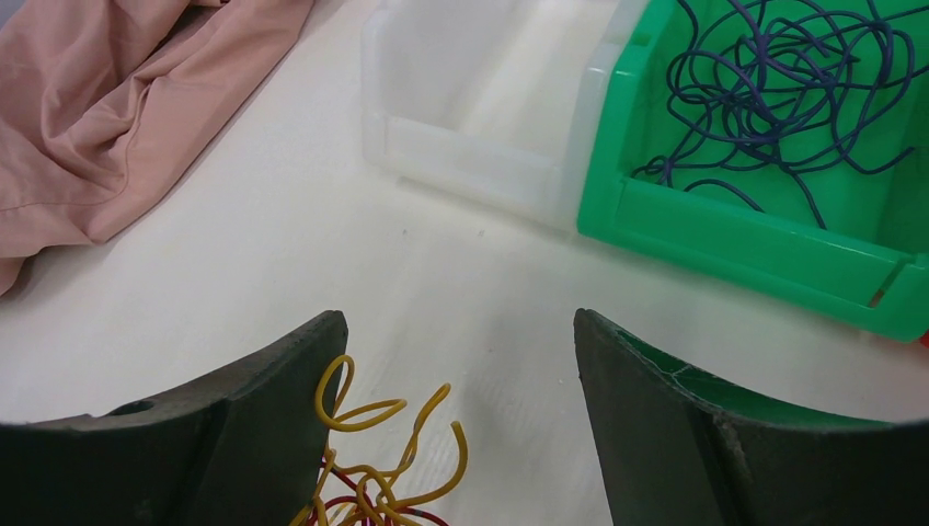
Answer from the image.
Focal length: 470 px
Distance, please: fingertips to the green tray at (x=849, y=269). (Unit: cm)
13.2

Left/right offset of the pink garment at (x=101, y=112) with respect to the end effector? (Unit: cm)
25.2 to the left

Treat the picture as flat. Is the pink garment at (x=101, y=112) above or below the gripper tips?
above

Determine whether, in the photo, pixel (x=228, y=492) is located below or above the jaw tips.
below

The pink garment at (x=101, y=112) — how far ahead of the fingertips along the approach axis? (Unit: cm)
20.9

